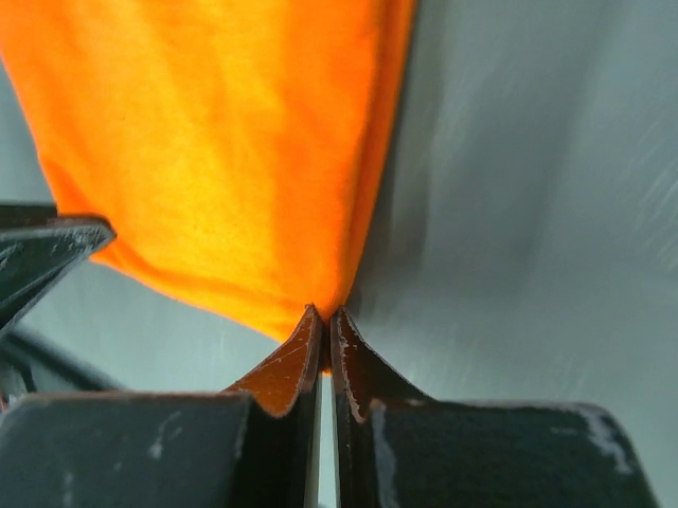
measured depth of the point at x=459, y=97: 4.5 in
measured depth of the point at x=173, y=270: 7.0 in
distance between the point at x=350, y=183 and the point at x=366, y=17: 1.7 in
